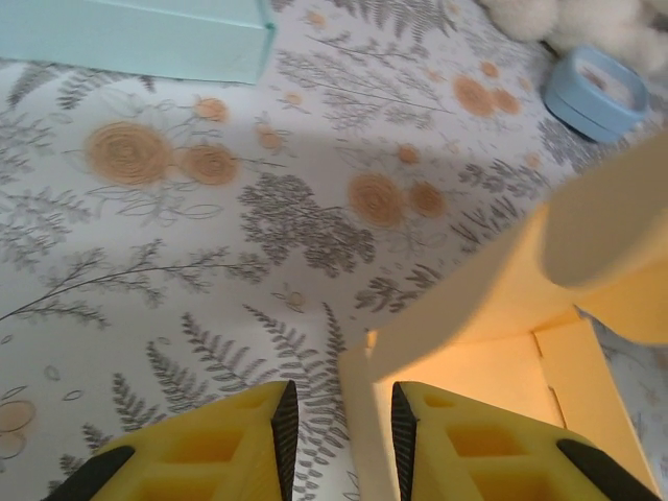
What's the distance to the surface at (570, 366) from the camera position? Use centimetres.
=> 25
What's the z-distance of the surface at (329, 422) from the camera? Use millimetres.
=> 199
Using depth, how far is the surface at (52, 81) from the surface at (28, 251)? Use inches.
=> 4
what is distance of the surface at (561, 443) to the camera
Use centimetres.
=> 6
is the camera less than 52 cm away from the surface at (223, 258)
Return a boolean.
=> true
